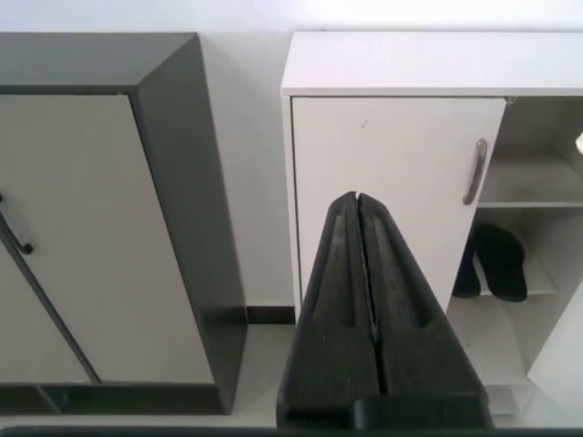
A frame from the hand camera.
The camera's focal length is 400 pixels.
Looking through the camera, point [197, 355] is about 786 mm away.
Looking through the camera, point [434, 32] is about 674 mm away.
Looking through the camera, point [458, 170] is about 503 mm away.
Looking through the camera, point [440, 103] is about 455 mm away.
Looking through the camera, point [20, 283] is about 691 mm away.
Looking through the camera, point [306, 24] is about 679 mm away.
